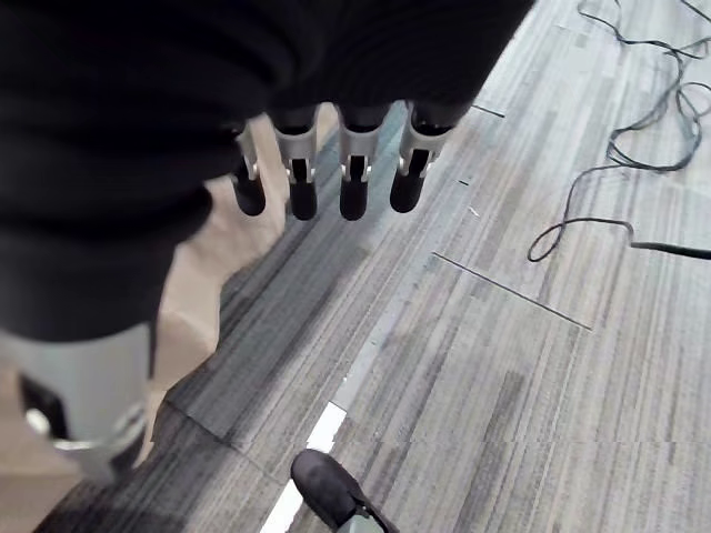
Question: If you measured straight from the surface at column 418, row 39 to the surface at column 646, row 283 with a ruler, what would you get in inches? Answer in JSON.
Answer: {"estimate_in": 30.5}

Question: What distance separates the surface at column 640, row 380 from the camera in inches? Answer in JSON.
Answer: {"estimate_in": 21.9}

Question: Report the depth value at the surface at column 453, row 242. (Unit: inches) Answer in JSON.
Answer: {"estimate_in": 26.5}

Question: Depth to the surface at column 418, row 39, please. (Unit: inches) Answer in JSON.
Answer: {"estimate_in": 2.5}

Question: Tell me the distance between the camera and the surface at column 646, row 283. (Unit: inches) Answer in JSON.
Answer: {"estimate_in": 24.8}

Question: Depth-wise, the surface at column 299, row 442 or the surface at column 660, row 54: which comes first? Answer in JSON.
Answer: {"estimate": "surface at column 299, row 442"}

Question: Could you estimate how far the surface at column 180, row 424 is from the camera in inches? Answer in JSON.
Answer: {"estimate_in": 21.4}

